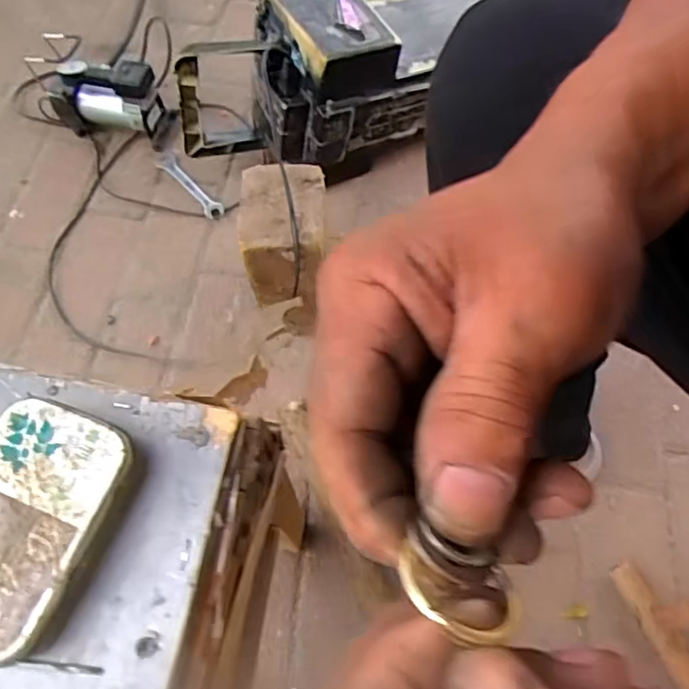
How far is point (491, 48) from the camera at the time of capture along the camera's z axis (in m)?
0.373

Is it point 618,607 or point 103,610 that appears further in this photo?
point 618,607

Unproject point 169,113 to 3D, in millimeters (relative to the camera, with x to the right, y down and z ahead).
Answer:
(-262, -345, 912)

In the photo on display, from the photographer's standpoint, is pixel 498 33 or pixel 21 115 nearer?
pixel 498 33

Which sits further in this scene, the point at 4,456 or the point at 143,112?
the point at 143,112

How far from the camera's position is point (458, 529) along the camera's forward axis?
5.56 inches

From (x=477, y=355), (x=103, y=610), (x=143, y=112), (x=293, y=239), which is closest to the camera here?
(x=477, y=355)

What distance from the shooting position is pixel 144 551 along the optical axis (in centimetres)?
25.7

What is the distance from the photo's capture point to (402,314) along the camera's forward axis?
0.157 metres

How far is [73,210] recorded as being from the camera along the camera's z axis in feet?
2.871

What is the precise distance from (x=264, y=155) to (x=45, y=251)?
338mm

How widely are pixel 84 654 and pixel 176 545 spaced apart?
0.172 ft

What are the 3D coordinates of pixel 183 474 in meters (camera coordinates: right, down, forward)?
(-0.071, 0.057, 0.269)

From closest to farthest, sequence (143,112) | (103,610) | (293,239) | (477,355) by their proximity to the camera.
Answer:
(477,355) → (103,610) → (293,239) → (143,112)

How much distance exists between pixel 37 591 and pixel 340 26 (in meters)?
0.668

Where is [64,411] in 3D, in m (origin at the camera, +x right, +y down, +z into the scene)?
(-0.117, 0.028, 0.255)

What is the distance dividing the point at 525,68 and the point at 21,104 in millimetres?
847

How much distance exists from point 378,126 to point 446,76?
41.2 centimetres

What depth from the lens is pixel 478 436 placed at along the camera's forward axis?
0.474 ft

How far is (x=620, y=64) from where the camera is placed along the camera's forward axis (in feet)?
0.676

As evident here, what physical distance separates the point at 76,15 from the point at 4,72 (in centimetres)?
16.5

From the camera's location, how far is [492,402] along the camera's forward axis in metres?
0.143

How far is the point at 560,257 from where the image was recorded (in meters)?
0.141
